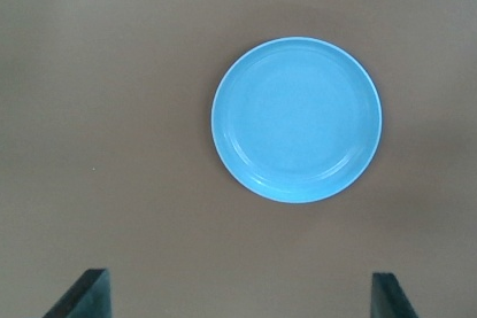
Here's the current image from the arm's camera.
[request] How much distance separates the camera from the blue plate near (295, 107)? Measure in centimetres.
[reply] Approximately 53.7 cm.
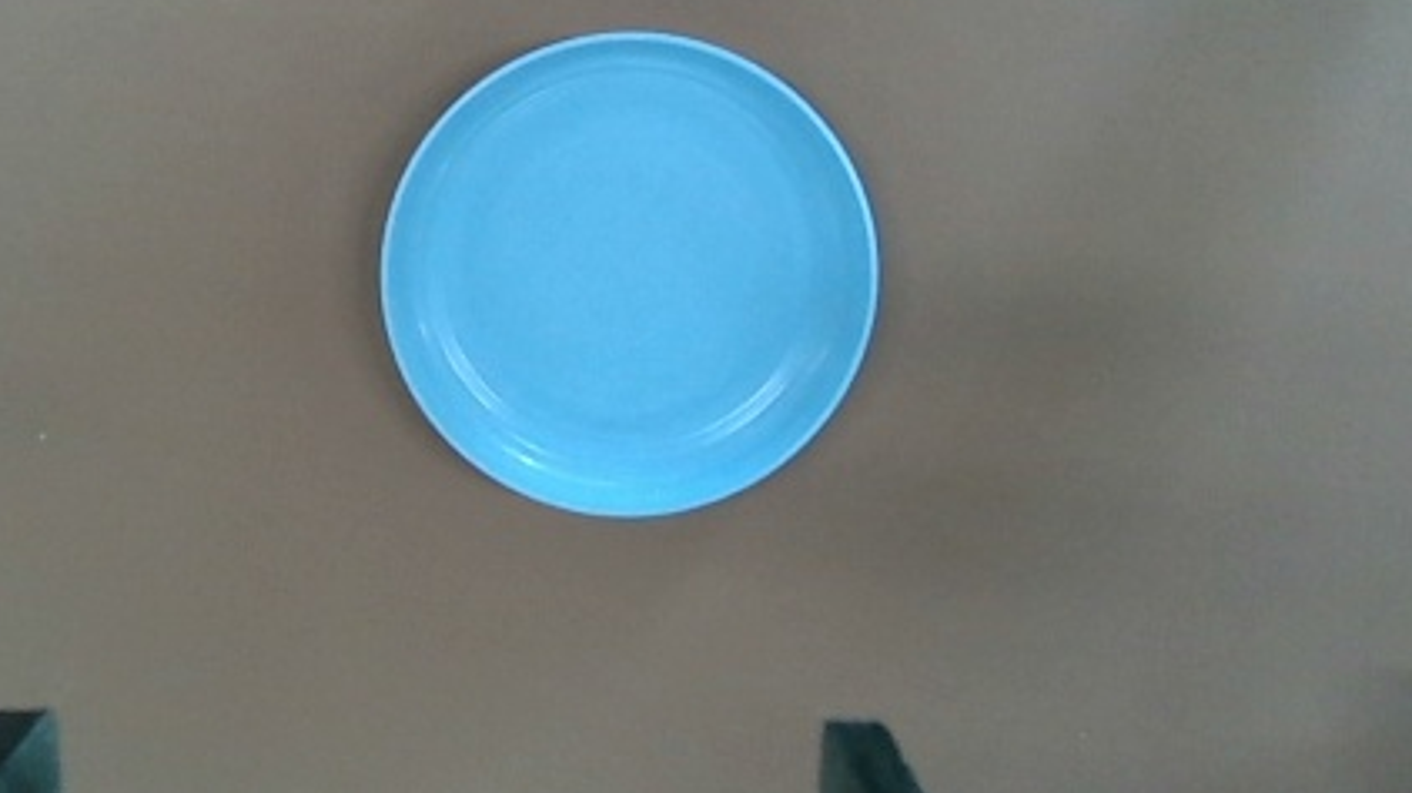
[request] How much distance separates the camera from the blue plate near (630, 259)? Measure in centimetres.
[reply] Approximately 53.8 cm.
